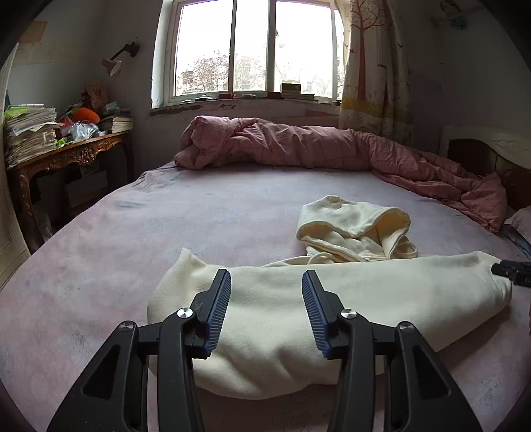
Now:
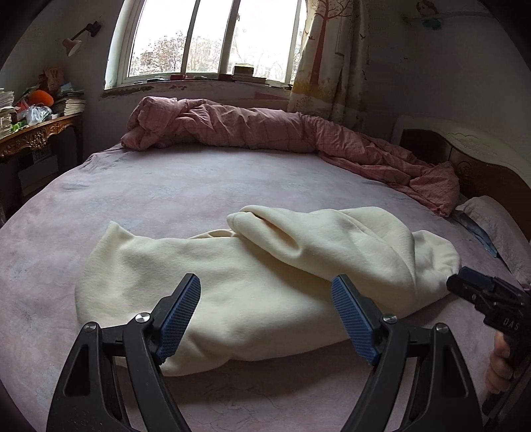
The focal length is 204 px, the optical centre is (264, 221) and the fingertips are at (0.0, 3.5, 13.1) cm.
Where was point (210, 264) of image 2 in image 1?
[290, 292]
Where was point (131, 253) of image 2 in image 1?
[205, 280]
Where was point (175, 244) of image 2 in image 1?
[253, 273]
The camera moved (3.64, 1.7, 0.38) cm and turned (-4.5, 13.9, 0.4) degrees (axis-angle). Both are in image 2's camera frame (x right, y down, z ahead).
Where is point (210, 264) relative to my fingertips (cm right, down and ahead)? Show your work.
Match in image 1: (290, 292)
Lens distortion: too large to triangulate
Depth ≈ 21.0 cm
Right of the camera ≈ -5.7 cm
Down from the camera ≈ 4.5 cm
From the fingertips = (right, down, depth) − fingertips = (-5.7, 4.5, 21.0) − (0.0, 3.5, 13.1) = (-5.7, 1.0, 7.9) cm
Between the fingers? no
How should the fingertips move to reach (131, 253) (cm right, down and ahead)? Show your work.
Match in image 1: (205, 280)
Lens distortion: too large to triangulate
Depth ≈ 19.0 cm
Right of the camera ≈ -14.7 cm
Down from the camera ≈ 3.5 cm
From the fingertips = (right, down, depth) − fingertips = (-14.7, 3.5, 19.0) − (0.0, 3.5, 13.1) = (-14.7, 0.0, 5.9) cm
Between the fingers? no
